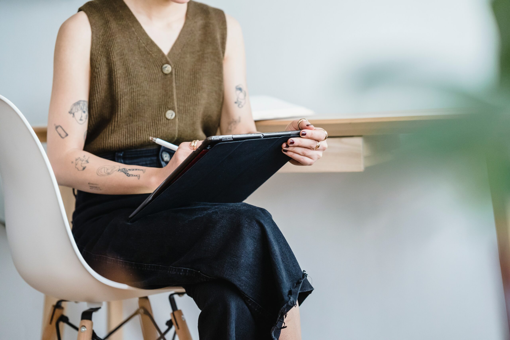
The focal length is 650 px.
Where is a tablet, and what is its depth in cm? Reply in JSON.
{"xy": [219, 171], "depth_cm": 94.4}
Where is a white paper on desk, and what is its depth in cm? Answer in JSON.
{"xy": [276, 108], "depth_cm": 138.1}
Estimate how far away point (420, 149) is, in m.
0.624
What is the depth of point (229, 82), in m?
1.301
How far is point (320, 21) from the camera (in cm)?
159.9
